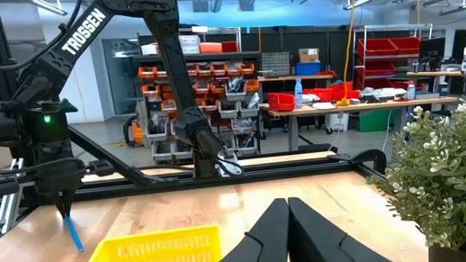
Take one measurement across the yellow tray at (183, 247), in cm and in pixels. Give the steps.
Physical size ≈ 15.1 cm
Edges: (92, 255), (219, 244)
Apparent size = √((219 − 92)² + (255 − 244)²) = 127 px
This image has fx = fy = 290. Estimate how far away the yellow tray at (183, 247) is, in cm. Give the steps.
Distance = focal length × physical size / apparent size = 290 × 15.1 / 127 = 34.5 cm
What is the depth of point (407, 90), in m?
2.686
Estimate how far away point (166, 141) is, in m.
2.242
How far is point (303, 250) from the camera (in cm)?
7.8
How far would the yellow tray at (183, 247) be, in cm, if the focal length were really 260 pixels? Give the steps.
Distance = focal length × physical size / apparent size = 260 × 15.1 / 127 = 30.9 cm
